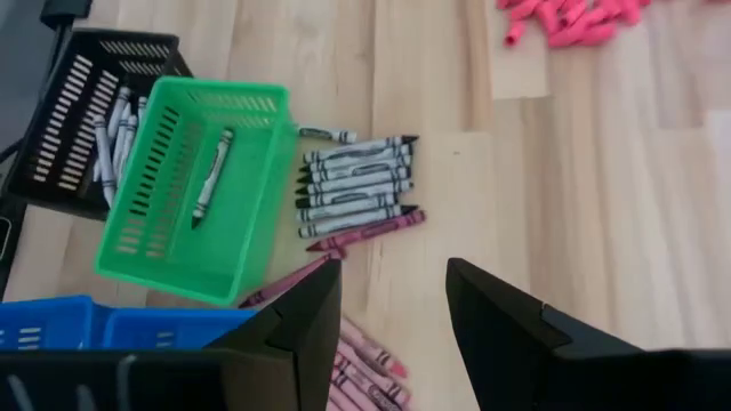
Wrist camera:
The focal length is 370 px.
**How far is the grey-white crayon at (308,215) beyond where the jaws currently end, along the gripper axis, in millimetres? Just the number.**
169

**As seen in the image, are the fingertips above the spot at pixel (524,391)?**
yes

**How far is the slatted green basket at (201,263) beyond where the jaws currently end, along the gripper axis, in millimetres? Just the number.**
165

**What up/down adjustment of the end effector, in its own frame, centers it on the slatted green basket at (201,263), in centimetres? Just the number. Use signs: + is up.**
-8.9

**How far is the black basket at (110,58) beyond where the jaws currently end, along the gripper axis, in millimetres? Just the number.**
265

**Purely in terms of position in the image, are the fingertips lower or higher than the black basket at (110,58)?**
lower

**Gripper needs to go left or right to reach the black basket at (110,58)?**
left

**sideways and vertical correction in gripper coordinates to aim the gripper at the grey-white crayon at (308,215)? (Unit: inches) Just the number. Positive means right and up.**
(-2.0, -1.9)

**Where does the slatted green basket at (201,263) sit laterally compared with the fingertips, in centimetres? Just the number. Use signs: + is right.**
-13.9

